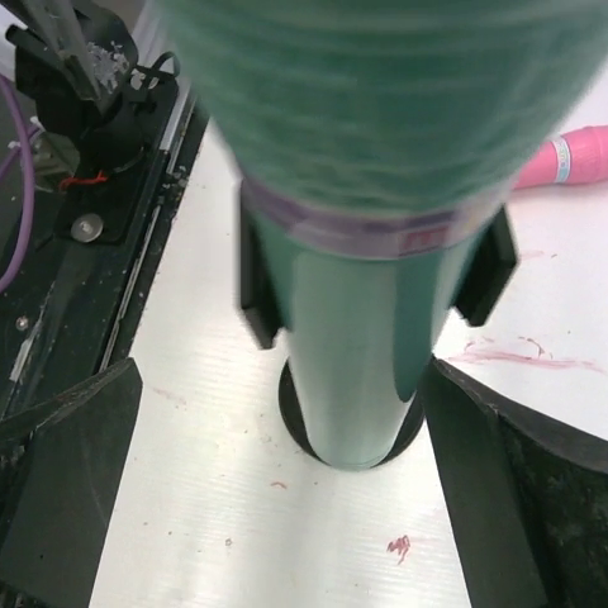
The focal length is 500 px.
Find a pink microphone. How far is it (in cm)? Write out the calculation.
Position in the image: (590, 155)
Edge pixels: (577, 130), (581, 183)
Apparent size = sqrt((581 - 577)**2 + (183 - 130)**2) = 53 px
Physical size ~ 4.3 cm
Distance from the camera = focal length * physical size / apparent size = 500 * 4.3 / 53 = 40.6 cm
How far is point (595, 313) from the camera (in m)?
0.381
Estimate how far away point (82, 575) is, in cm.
11.0
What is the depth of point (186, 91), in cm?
51.5
